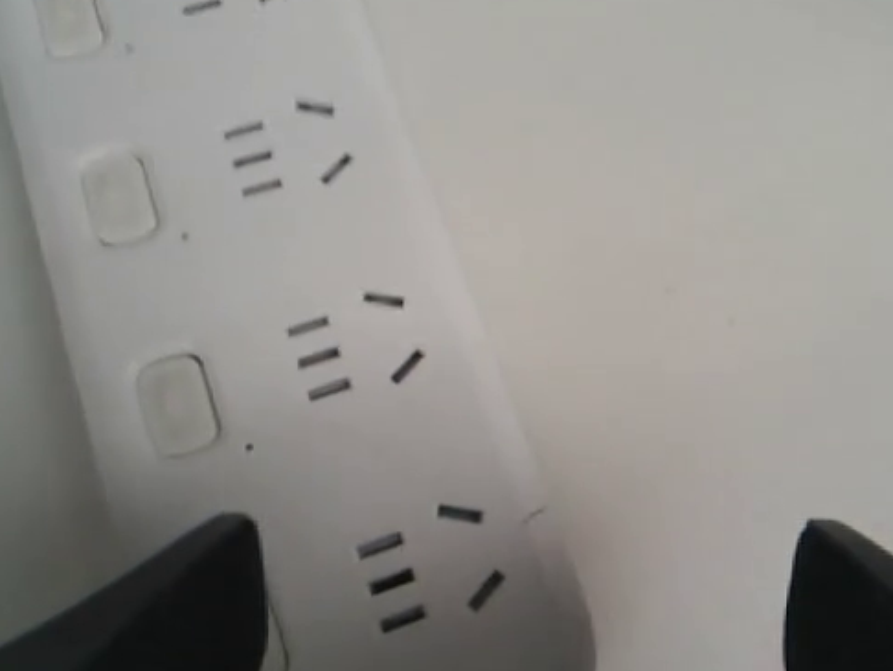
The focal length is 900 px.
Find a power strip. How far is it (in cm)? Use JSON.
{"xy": [283, 366], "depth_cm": 15.8}
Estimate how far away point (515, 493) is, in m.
0.154
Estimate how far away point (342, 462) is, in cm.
15.3
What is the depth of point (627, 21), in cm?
21.5
